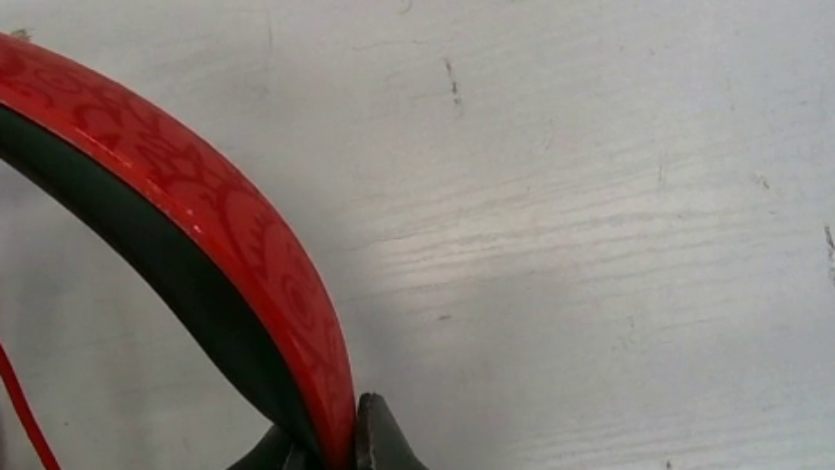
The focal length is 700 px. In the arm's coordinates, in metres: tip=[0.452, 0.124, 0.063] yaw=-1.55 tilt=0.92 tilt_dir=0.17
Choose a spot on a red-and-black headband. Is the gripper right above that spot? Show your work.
Red-and-black headband: at (183, 192)
Spot straight below the gripper: (376, 399)
Gap right in the picture ≈ -0.011 m
Gap up in the picture ≈ 0.036 m
Picture right, in the arm's axes = (cos(yaw), sin(yaw)) = (cos(-1.55), sin(-1.55)) = (0.021, -1.000)
Picture up, in the arm's axes = (-sin(yaw), cos(yaw)) = (1.000, 0.021)
Move = gap right × picture right + gap up × picture up = -0.011 × (0.021, -1.000) + 0.036 × (1.000, 0.021) = (0.036, 0.012) m
New position = tip + move = (0.452, 0.124) + (0.036, 0.012) = (0.488, 0.136) m
Length of the move = √(0.036² + 0.012²) = 0.038 m
Lined up (within 0.02 m)? 0.038 ≥ 0.02, so no
